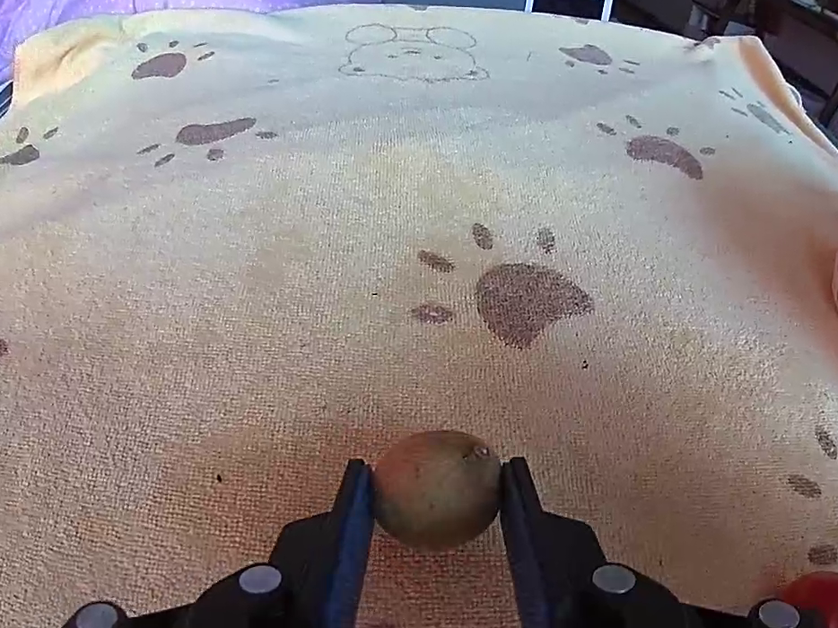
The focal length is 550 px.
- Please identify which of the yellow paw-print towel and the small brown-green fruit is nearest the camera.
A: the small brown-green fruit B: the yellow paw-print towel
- A
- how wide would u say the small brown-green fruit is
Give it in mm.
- 26 millimetres
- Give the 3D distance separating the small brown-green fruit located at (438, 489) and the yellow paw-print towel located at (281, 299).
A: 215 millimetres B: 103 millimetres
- B
